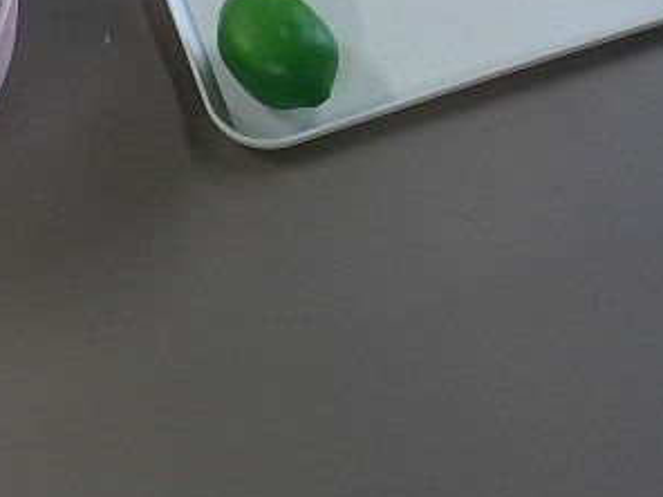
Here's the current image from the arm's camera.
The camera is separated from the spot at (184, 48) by 555 mm.
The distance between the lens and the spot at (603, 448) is 490 mm.
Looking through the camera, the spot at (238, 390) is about 490 mm away.
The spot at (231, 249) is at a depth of 517 mm.
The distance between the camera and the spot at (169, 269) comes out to 511 mm.
